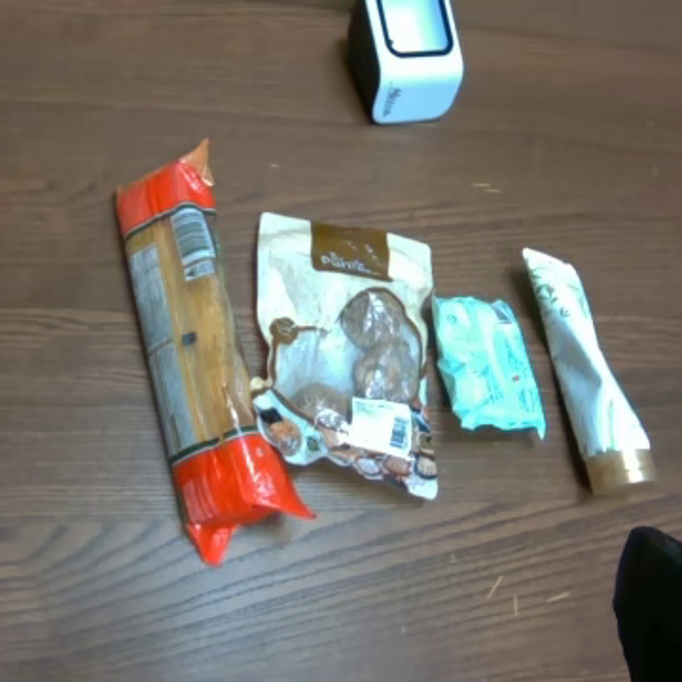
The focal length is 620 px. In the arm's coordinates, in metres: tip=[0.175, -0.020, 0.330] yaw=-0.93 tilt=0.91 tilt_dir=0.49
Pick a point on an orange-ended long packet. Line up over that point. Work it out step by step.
Orange-ended long packet: pixel (228, 466)
Spot straight below the gripper: (174, 614)
Offset right in the picture ≈ 0.024 m
Offset up in the picture ≈ 0.084 m
Picture right, in the arm's axes = (cos(yaw), sin(yaw)) = (cos(-0.93), sin(-0.93)) = (0.598, -0.802)
Picture up, in the arm's axes = (-sin(yaw), cos(yaw)) = (0.802, 0.598)
Move = offset right * picture right + offset up * picture up = 0.024 * (0.598, -0.802) + 0.084 * (0.802, 0.598) = (0.082, 0.031) m
New position = tip + move = (0.175, -0.020) + (0.082, 0.031) = (0.257, 0.011) m
Length of the move = sqrt(0.082^2 + 0.031^2) = 0.088 m
Lined up already (within 0.02 m)? 0.088 >= 0.02, so no
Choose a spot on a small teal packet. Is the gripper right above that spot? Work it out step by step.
Small teal packet: pixel (484, 366)
Spot straight below the gripper: (174, 614)
Offset right in the picture ≈ 0.226 m
Offset up in the picture ≈ 0.182 m
Picture right, in the arm's axes = (cos(yaw), sin(yaw)) = (cos(-0.93), sin(-0.93)) = (0.598, -0.802)
Picture up, in the arm's axes = (-sin(yaw), cos(yaw)) = (0.802, 0.598)
Move = offset right * picture right + offset up * picture up = 0.226 * (0.598, -0.802) + 0.182 * (0.802, 0.598) = (0.281, -0.072) m
New position = tip + move = (0.175, -0.020) + (0.281, -0.072) = (0.456, -0.092) m
Length of the move = sqrt(0.281^2 + (-0.072)^2) = 0.290 m
Lined up (within 0.02 m)? 0.290 >= 0.02, so no
